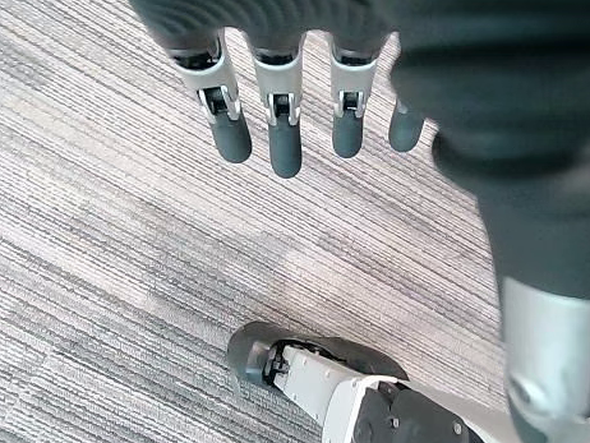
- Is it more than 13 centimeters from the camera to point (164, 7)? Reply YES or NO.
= NO.
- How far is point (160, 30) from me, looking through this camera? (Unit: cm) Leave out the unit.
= 8.8
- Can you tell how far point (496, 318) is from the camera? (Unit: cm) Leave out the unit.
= 42.4
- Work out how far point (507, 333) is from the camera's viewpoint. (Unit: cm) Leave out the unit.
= 5.8
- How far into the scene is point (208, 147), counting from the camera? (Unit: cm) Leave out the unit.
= 41.5
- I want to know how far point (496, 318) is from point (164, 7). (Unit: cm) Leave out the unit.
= 45.7
